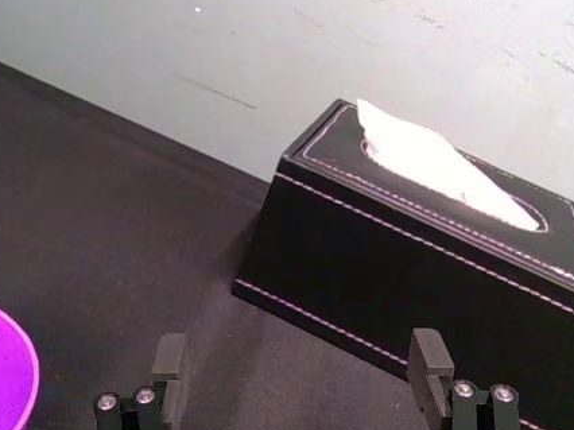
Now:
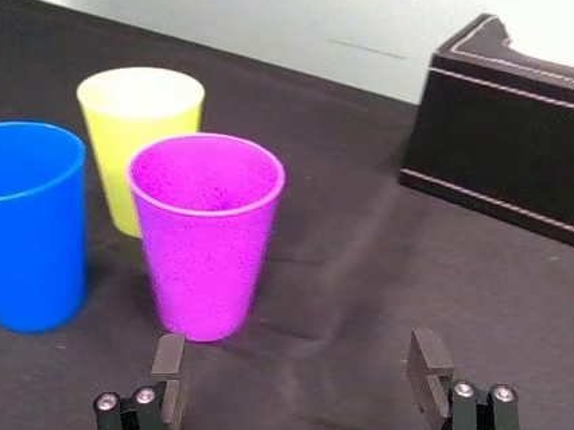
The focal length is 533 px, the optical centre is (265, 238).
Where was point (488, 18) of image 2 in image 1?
[343, 106]
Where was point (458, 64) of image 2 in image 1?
[309, 174]
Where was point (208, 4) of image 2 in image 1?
[37, 8]
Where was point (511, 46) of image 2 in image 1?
[367, 152]
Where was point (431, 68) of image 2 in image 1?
[278, 173]
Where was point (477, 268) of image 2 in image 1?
[314, 426]
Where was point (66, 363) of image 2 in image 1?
out of view
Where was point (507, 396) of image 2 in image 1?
on the gripper
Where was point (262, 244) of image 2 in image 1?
out of view
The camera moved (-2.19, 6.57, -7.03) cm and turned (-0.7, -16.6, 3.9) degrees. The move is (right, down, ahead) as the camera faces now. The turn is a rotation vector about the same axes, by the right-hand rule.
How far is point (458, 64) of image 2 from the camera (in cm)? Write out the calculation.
Same point in image 1: (309, 174)
Lens distortion: small
With the camera's turn undone = (309, 174) rotated by (0.7, 16.6, -3.9) degrees = (468, 154)
Parallax in y = 154 - 64 = 90 px
Pixels from centre = 154 - 238 = -84 px
Depth = (focal length * move down - pixels from centre * move ahead) / parallax = (533 * 6.57 - (-84) * (-7.03)) / 90 = (3501.81 - 590.52) / 90 = 2911.29 / 90 = 32.3 cm
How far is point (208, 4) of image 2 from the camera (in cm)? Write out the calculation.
Same point in image 1: (37, 8)
Lens distortion: small
With the camera's turn undone = (37, 8) rotated by (0.7, 16.6, -3.9) degrees = (189, 28)
Parallax in y = 28 - 4 = 24 px
Pixels from centre = 28 - 238 = -210 px
Depth = (focal length * move down - pixels from centre * move ahead) / parallax = (533 * 6.57 - (-210) * (-7.03)) / 24 = (3501.81 - 1476.3) / 24 = 2025.51 / 24 = 84.4 cm
